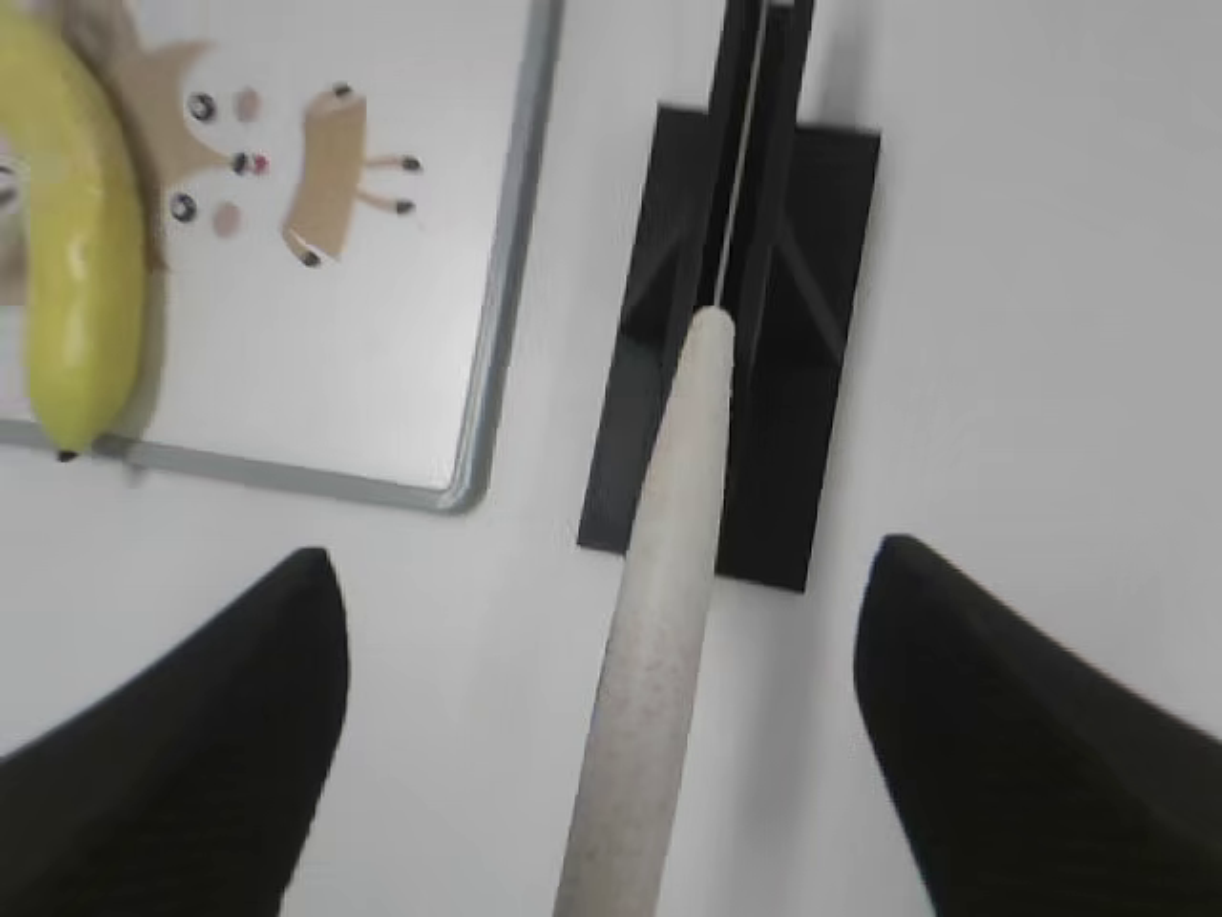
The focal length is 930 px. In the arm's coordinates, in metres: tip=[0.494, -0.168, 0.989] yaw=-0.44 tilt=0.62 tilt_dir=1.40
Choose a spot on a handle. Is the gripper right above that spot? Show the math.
Handle: pixel (659, 652)
Spot straight below the gripper: (658, 607)
Offset right in the picture ≈ 0.000 m
Offset up in the picture ≈ -0.009 m
Picture right, in the arm's axes = (cos(yaw), sin(yaw)) = (cos(-0.44), sin(-0.44)) = (0.905, -0.426)
Picture up, in the arm's axes = (-sin(yaw), cos(yaw)) = (0.426, 0.905)
Move = offset right × picture right + offset up × picture up = 0.000 × (0.905, -0.426) + (-0.009) × (0.426, 0.905) = (-0.004, -0.008) m
Goal = tip + move = (0.494, -0.168) + (-0.004, -0.008) = (0.490, -0.176) m
Length of the move = √((-0.004)² + (-0.008)²) = 0.009 m
Lined up (within 0.02 m)? 0.009 < 0.02, so yes
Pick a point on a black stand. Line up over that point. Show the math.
Black stand: pixel (802, 287)
Spot straight below the gripper: (658, 607)
Offset right in the picture ≈ 0.032 m
Offset up in the picture ≈ 0.084 m
Picture right, in the arm's axes = (cos(yaw), sin(yaw)) = (cos(-0.44), sin(-0.44)) = (0.905, -0.426)
Picture up, in the arm's axes = (-sin(yaw), cos(yaw)) = (0.426, 0.905)
Move = offset right × picture right + offset up × picture up = 0.032 × (0.905, -0.426) + 0.084 × (0.426, 0.905) = (0.065, 0.062) m
Goal = tip + move = (0.494, -0.168) + (0.065, 0.062) = (0.559, -0.106) m
Length of the move = √(0.065² + 0.062²) = 0.090 m
Lined up already (within 0.02 m)? 0.090 ≥ 0.02, so no
